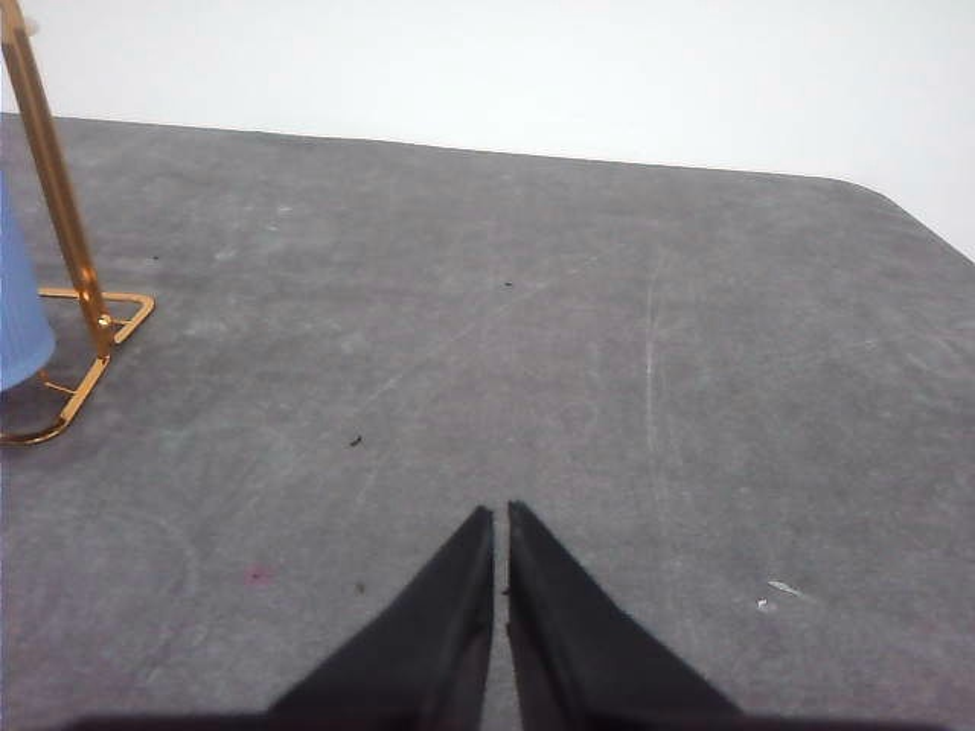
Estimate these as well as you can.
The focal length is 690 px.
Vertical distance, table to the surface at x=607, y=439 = 0.0 centimeters.
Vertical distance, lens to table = 20.7 centimeters.
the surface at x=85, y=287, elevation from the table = 4.5 centimeters.
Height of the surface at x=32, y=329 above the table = 5.2 centimeters.
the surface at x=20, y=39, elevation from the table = 15.0 centimeters.
